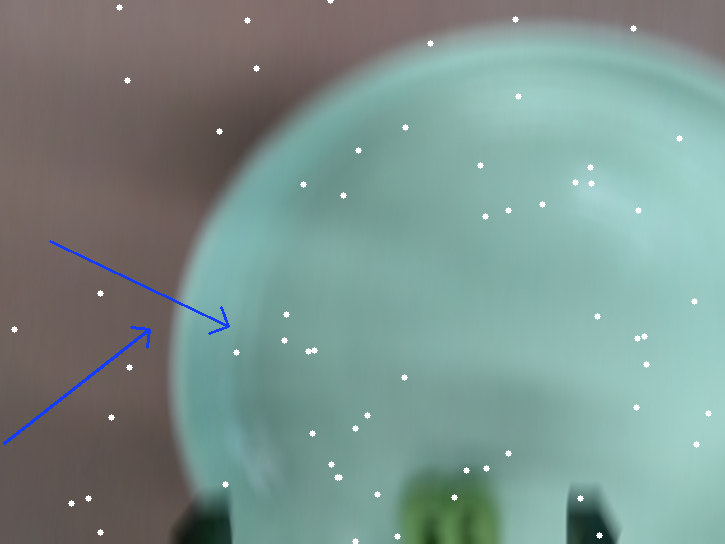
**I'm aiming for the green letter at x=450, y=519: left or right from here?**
The answer is right.

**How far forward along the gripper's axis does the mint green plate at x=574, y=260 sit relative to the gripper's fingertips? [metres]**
About 0.032 meters, forward only.

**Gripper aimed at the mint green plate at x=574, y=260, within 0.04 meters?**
nope

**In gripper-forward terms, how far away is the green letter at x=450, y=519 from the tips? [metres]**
0.039 meters from the fingertips.

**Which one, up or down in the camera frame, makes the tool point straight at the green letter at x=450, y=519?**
Down in the wrist-cam view.

